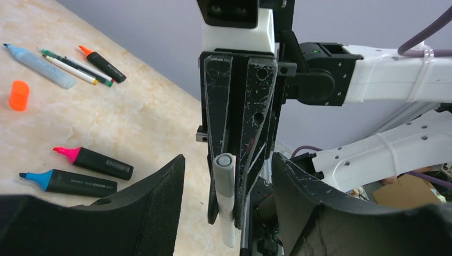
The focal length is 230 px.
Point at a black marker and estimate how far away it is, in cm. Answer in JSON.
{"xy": [58, 181], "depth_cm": 25.7}
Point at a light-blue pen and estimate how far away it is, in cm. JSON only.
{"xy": [33, 61], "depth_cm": 34.7}
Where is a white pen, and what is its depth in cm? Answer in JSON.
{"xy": [77, 73], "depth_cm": 39.3}
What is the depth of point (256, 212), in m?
0.432
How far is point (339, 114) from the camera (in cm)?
65.9
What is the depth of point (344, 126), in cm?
67.8
